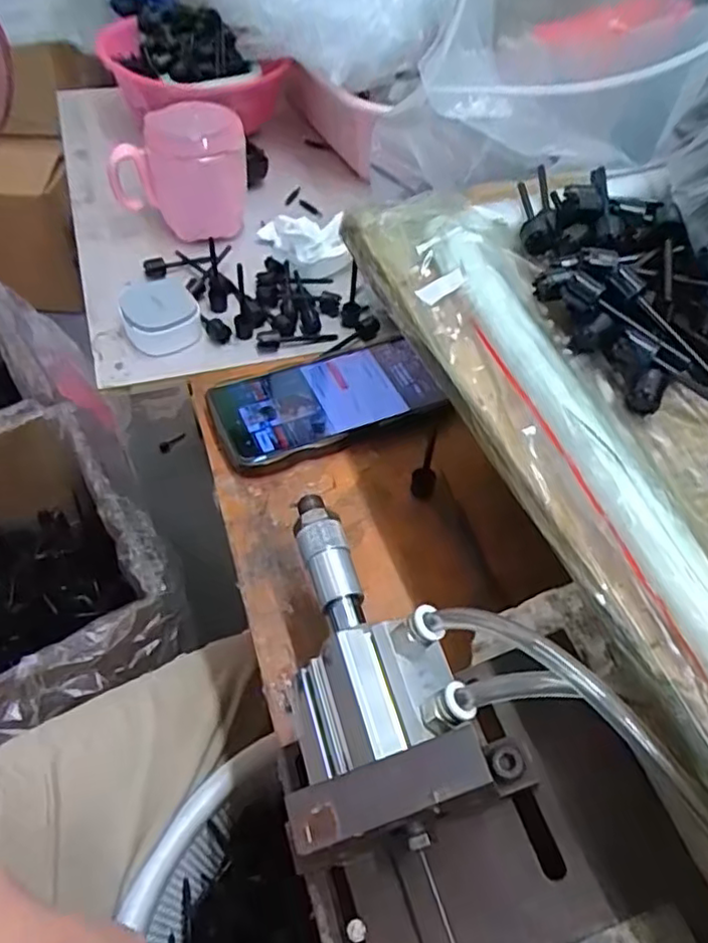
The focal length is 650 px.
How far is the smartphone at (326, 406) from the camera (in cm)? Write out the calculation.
Edges: (216, 434), (431, 375)
Actual size parallel to the image plane ≈ 15.6 cm
Size in pixels = √((431 - 216)² + (434 - 375)²) = 223 px
Depth = focal length · actual size / size in pixels = 650 · 15.6 / 223 = 45.5 cm
